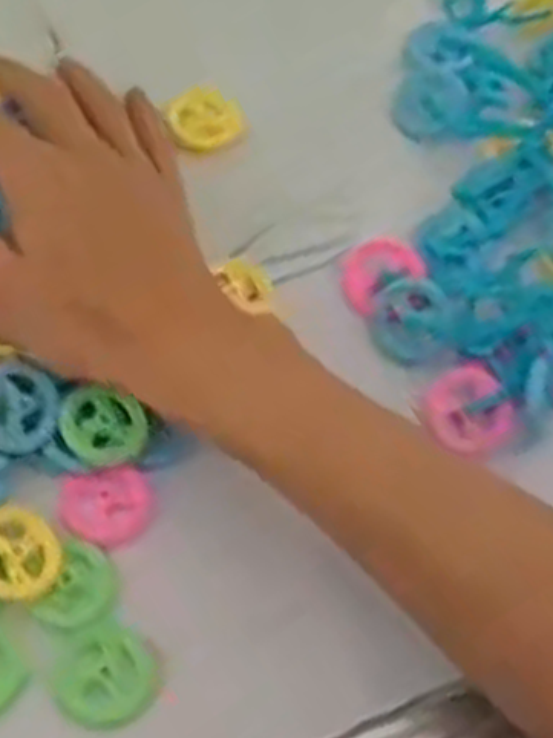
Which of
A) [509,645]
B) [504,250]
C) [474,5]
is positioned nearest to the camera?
[509,645]

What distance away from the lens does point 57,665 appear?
0.381m

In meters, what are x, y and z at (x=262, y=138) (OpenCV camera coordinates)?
(-0.007, -0.120, 0.637)

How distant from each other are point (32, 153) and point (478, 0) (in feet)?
0.744

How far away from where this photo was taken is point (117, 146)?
0.432 m

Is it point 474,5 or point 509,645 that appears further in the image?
point 474,5

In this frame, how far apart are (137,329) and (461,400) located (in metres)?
0.122

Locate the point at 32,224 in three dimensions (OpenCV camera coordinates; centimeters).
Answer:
(-7.9, -4.7, 39.2)

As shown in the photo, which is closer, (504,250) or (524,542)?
(524,542)

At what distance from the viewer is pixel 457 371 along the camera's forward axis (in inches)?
17.41

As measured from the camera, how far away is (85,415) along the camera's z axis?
0.410m

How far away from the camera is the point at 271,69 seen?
0.631 metres

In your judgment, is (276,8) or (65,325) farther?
(276,8)

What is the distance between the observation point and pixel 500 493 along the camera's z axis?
38.5cm

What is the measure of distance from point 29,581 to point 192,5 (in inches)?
13.71

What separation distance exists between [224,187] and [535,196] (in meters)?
0.209

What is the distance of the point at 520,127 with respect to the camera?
0.488 metres

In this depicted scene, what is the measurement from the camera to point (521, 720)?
37.9 cm

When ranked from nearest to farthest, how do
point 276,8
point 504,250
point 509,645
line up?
point 509,645, point 504,250, point 276,8

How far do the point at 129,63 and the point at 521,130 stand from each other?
23.1 centimetres

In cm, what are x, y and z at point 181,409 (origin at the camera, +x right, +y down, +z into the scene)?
(-3.0, 1.3, 39.4)

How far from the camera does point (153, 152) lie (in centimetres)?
44.6

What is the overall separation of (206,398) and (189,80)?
285 millimetres
